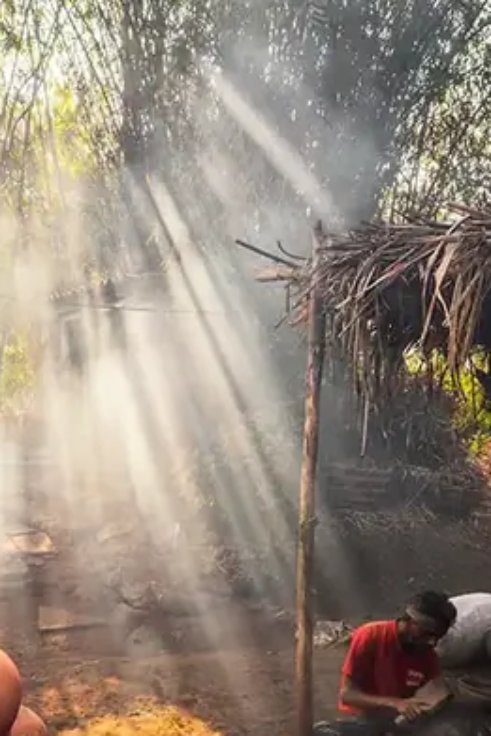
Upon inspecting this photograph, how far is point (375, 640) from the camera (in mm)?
4684

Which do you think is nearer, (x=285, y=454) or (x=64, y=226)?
(x=285, y=454)

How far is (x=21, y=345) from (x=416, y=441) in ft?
37.5

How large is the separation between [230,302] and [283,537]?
475 centimetres

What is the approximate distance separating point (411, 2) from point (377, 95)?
123 cm

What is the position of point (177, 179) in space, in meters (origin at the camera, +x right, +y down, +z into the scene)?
(-1.33, -3.44, 13.17)

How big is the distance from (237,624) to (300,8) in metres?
9.25

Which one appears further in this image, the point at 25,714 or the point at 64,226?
the point at 64,226

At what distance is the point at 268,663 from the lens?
7.20 m

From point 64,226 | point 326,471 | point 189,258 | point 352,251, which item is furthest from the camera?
point 64,226

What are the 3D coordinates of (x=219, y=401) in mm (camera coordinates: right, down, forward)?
(-529, 701, 12753)

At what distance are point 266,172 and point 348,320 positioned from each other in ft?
25.5

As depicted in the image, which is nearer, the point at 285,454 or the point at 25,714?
the point at 25,714

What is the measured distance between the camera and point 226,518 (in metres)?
10.8

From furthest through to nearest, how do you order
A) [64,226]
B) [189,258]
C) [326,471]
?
1. [64,226]
2. [189,258]
3. [326,471]

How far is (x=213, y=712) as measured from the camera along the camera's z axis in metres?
5.91

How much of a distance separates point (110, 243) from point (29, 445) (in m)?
6.74

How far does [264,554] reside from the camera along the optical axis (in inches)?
392

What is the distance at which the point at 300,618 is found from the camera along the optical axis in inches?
190

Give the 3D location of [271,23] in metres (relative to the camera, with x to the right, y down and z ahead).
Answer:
(0.33, -5.27, 11.51)

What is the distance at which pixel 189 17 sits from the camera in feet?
39.3

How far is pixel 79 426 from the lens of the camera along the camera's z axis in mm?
16609

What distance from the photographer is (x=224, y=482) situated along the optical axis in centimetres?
1127
